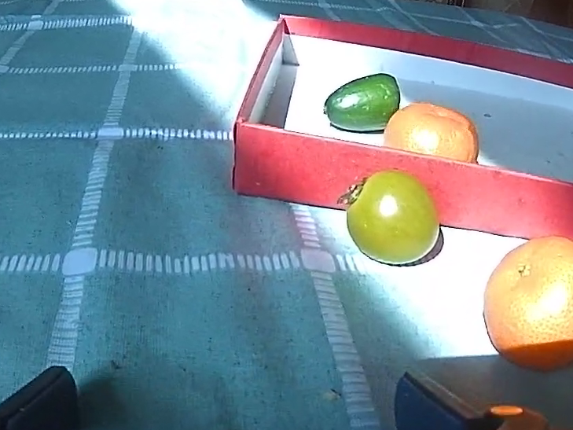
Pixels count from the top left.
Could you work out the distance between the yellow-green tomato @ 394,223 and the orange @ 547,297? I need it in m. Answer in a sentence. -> As the crow flies, the yellow-green tomato @ 394,223 to the orange @ 547,297 is 0.064 metres.
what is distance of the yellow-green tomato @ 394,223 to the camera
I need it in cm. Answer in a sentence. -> From where the picture was taken, the yellow-green tomato @ 394,223 is about 20.5 centimetres away.
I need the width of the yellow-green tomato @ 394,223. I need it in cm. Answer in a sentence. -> The yellow-green tomato @ 394,223 has a width of 3.3 centimetres.
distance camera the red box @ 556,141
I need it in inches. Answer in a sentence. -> The red box @ 556,141 sits 12.8 inches from the camera.
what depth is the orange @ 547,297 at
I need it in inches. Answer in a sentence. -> Looking through the camera, the orange @ 547,297 is about 6.2 inches away.
